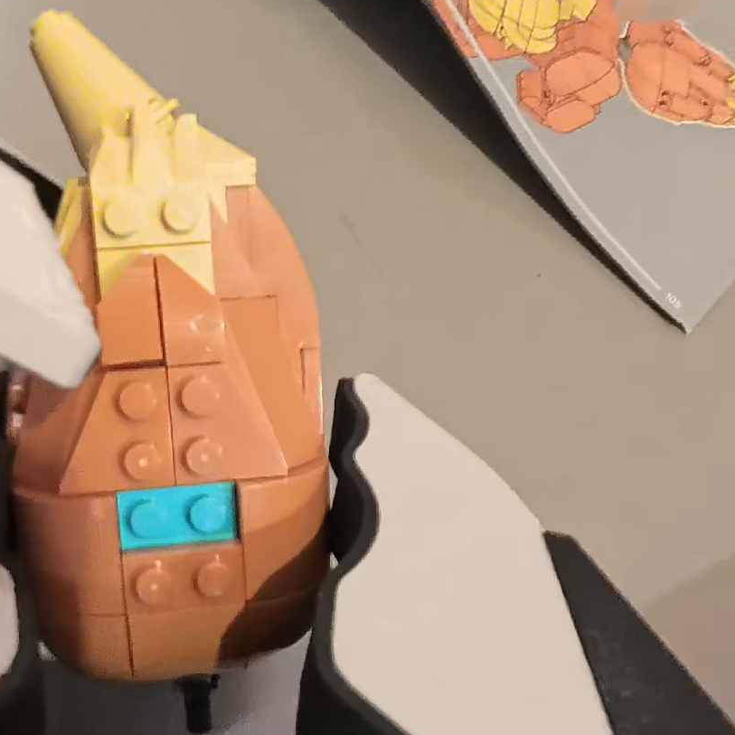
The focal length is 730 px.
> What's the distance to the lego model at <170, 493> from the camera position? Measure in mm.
Around 92 millimeters
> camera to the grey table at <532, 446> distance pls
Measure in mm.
Around 221 millimeters
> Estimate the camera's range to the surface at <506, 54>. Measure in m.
Around 0.246 meters
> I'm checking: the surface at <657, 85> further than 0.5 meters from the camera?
No
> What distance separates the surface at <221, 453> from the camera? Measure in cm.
Around 9.3 centimeters
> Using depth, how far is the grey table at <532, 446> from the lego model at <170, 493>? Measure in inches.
Around 5.7 inches
